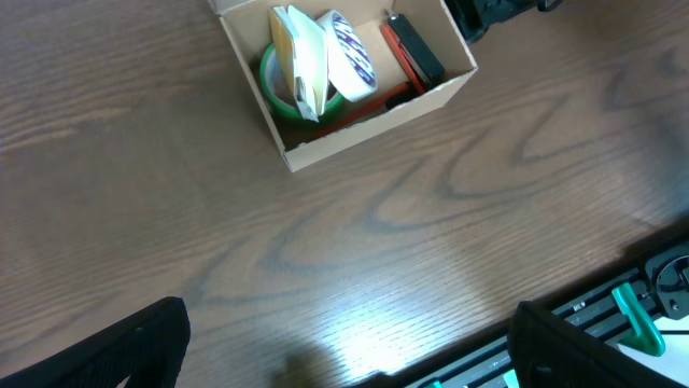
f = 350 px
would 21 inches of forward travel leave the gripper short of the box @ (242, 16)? no
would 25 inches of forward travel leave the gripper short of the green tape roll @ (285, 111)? no
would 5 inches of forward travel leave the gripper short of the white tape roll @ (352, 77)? yes
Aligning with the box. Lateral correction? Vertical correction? left: 3.7 inches, up: 3.1 inches
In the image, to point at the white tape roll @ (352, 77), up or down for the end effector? up
